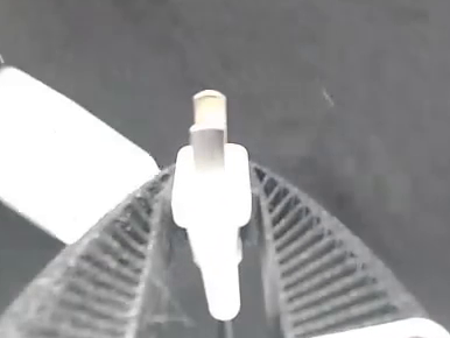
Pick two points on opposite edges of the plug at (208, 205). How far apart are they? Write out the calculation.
Physical span ~ 1.8 cm
Endpoints: (171, 205), (251, 205)
Span in pixels = 251 - 171 = 80 px
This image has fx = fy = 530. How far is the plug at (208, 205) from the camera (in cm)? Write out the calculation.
Depth = focal length * physical span / span in pixels = 530 * 1.8 / 80 = 11.9 cm
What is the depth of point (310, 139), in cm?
17.4
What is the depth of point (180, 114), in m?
0.17
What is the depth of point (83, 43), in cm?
16.5
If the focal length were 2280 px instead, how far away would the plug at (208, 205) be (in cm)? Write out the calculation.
Depth = focal length * physical span / span in pixels = 2280 * 1.8 / 80 = 51.3 cm
